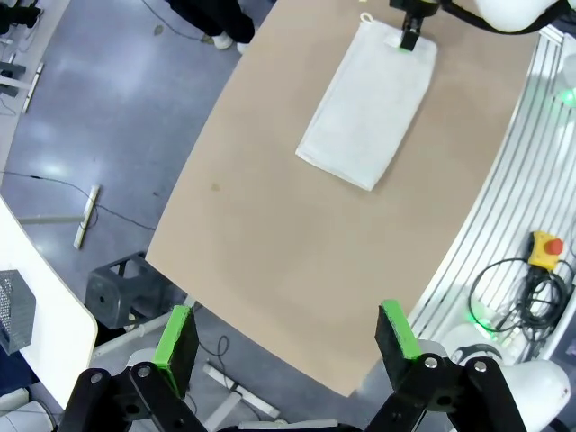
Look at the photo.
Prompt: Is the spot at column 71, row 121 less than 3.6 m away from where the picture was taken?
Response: yes

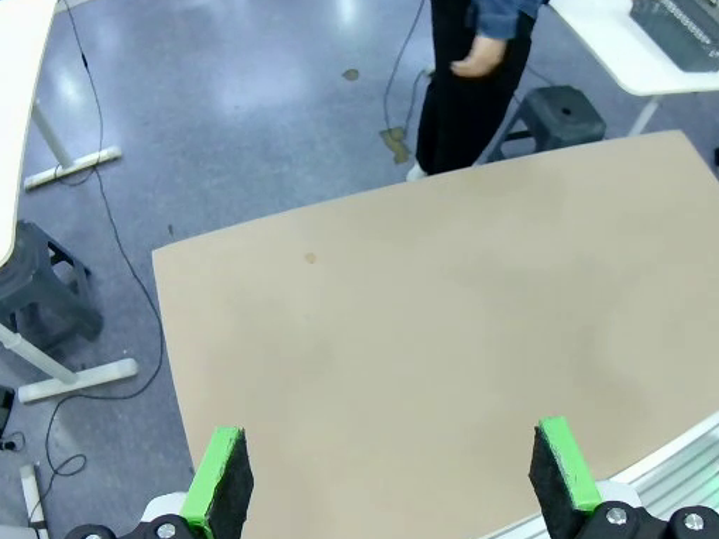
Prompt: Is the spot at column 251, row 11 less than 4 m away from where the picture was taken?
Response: yes

